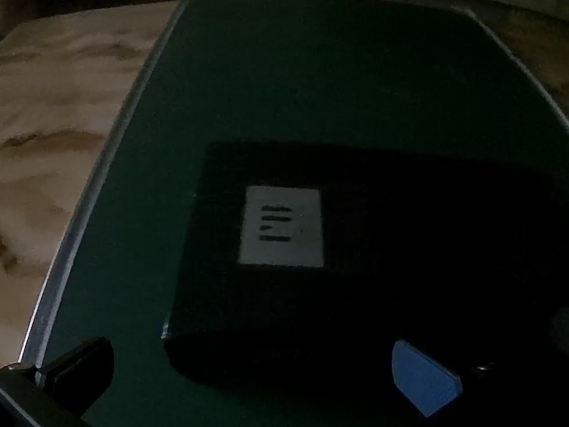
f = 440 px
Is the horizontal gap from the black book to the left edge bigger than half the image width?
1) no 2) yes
2)
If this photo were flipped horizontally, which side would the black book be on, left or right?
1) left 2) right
1)
